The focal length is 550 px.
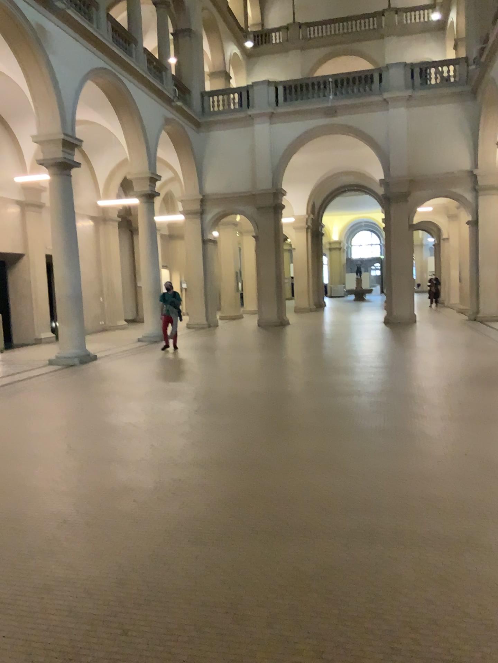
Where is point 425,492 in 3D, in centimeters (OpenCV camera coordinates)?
(125, 118, 389)

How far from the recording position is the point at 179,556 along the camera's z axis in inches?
123

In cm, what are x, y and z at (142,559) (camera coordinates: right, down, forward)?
(-59, 132, 311)

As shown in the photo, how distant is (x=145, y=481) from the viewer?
171 inches

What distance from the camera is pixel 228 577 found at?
2.88 metres

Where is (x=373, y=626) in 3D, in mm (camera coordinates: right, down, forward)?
(554, 1336, 2438)

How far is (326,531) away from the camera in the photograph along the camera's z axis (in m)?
3.36

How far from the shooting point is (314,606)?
2.60m

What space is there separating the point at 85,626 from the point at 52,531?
1.13m

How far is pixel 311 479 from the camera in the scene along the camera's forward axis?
13.9ft

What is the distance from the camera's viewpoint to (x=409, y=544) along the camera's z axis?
316 centimetres

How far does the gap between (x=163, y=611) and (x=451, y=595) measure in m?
1.37

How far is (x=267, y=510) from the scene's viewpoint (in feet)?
12.1

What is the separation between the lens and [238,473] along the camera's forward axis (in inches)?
174
